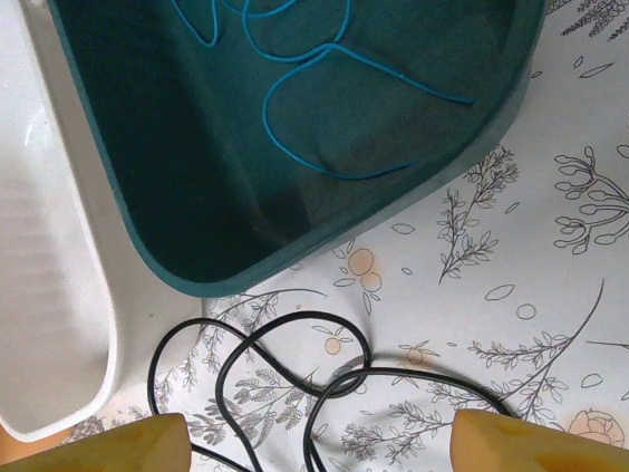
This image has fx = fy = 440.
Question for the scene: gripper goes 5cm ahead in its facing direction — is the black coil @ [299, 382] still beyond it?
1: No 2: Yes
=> 2: Yes
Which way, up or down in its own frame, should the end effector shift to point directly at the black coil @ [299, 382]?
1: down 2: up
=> 1: down
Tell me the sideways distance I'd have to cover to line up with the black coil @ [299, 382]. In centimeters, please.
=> 0.8cm to the left
